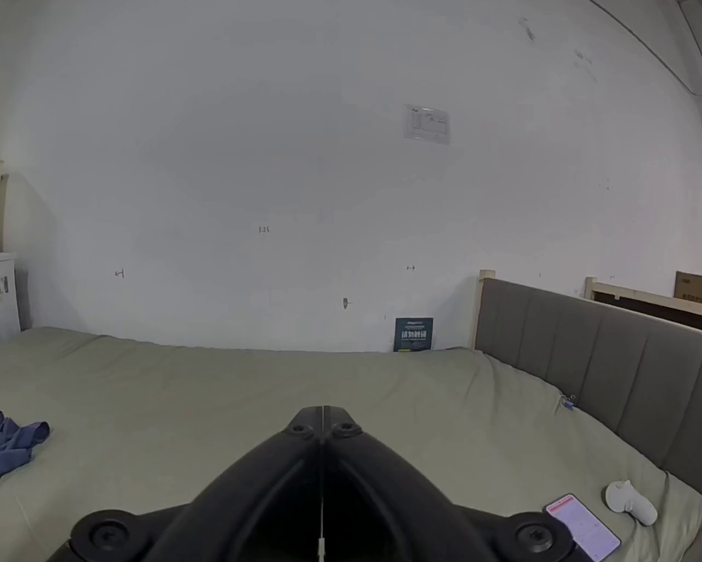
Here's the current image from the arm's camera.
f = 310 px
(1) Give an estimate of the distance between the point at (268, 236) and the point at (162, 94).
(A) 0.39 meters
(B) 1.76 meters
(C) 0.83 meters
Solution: C
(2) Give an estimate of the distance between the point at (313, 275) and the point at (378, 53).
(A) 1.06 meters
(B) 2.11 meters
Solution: A
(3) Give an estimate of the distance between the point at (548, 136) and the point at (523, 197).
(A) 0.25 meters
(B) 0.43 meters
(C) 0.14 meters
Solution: B
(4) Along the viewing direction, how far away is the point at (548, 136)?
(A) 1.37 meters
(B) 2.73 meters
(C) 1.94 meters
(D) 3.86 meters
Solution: A
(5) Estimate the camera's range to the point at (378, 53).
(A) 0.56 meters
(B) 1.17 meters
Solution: B
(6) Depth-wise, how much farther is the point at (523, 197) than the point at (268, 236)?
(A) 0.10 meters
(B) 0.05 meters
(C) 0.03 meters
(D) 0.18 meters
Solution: D
